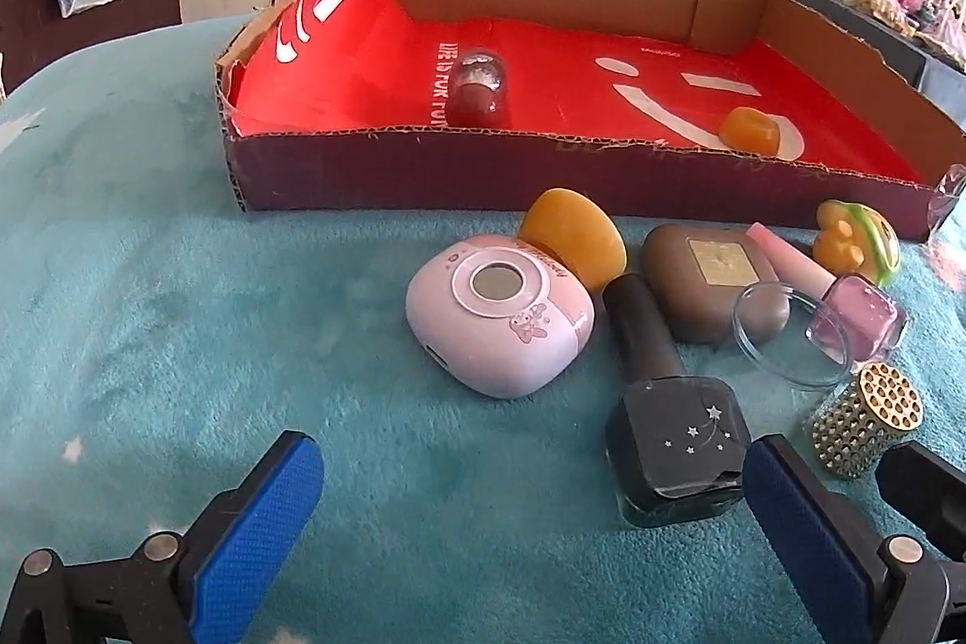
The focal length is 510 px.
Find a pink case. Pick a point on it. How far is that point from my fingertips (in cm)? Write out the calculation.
Where the fingertips would meet: pixel (528, 425), depth ≈ 13.1 cm
Pink case: pixel (500, 313), depth ≈ 13.4 cm
Ahead = object depth - fingertip depth = 13.4 - 13.1 = 0.3 cm
Right of the fingertips ≈ -0.7 cm
Down from the fingertips ≈ -2.9 cm
Straight-line distance = √(ahead² + right² + down²) = √(0.3² + (-0.7)² + (-2.9)²) = 3.0 cm
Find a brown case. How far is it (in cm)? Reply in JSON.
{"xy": [709, 268], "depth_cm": 16.7}
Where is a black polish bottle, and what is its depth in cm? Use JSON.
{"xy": [671, 426], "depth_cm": 12.0}
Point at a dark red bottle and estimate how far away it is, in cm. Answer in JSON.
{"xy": [480, 91], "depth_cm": 22.4}
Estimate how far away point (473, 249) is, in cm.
15.0
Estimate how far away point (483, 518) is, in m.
0.115
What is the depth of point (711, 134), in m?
0.277
